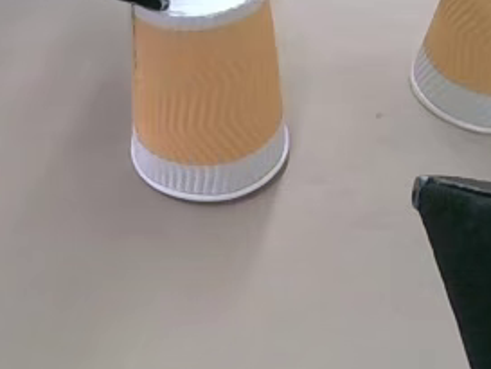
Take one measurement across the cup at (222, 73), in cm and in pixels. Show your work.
Real size: about 5.7 cm
Edge pixels: (133, 73), (277, 73)
Size in the image = 277 - 133 = 144 px
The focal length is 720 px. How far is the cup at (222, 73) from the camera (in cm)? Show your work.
Depth = focal length * real size / size in the image = 720 * 5.7 / 144 = 28.5 cm
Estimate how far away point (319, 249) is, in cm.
28.4
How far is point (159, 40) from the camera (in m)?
0.257
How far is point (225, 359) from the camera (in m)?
0.251
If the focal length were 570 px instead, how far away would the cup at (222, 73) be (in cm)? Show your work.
Depth = focal length * real size / size in the image = 570 * 5.7 / 144 = 22.6 cm
